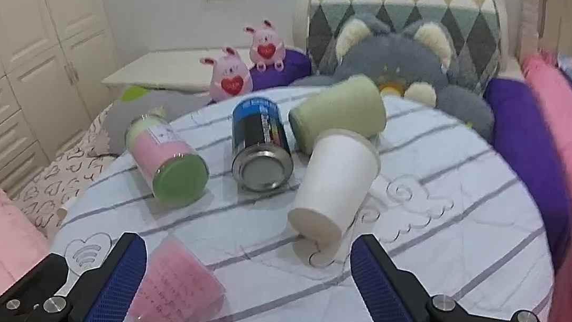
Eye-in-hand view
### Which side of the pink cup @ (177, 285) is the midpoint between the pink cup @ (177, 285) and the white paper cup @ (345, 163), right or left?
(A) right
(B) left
A

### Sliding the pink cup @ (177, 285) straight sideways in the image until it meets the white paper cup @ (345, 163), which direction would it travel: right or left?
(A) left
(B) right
B

